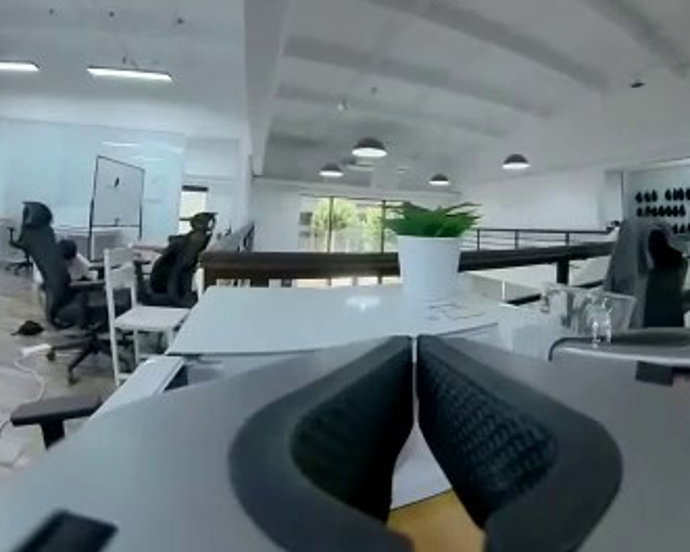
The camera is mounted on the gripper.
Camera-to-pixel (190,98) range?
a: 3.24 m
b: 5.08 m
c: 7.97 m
b
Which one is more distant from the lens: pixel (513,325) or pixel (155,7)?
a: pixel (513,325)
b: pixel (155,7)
b
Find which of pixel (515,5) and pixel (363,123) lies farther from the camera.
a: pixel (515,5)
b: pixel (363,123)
b
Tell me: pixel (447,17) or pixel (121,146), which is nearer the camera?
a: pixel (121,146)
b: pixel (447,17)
b
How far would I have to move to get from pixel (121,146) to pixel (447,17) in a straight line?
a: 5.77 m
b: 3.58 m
a
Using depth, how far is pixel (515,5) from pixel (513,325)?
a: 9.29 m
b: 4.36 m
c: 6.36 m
b
